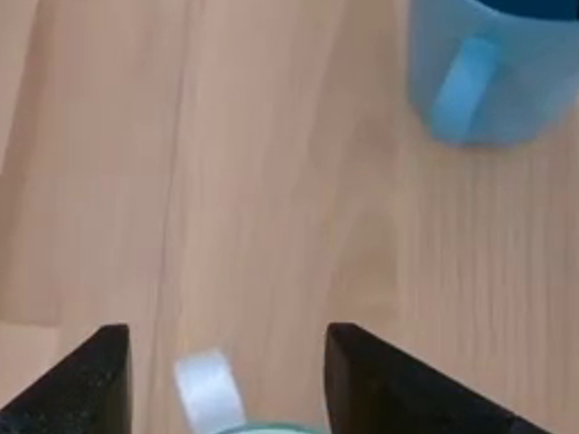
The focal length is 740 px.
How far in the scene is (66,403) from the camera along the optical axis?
0.243 ft

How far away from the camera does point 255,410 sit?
0.309 meters

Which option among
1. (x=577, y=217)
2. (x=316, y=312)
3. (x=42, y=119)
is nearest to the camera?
(x=316, y=312)

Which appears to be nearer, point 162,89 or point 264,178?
point 264,178

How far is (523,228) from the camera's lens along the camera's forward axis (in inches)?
13.73

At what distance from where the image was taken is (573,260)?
0.346 m

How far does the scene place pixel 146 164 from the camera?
1.271 feet

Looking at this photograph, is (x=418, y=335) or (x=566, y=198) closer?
(x=418, y=335)

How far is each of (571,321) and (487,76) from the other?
12.1 cm

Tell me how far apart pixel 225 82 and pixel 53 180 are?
107 mm

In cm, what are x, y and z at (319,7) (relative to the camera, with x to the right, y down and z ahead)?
(1.3, -10.5, 37.6)

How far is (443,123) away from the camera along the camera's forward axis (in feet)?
0.990

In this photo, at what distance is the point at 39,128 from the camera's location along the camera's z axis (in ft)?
1.272

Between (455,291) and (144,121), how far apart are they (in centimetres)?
18.2

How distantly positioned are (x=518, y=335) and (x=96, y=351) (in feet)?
0.885

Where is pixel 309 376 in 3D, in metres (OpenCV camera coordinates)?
(0.007, 0.067, 0.316)

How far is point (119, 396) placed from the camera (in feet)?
0.275

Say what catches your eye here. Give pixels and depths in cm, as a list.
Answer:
- pale plank table (60,82): 39.8 cm
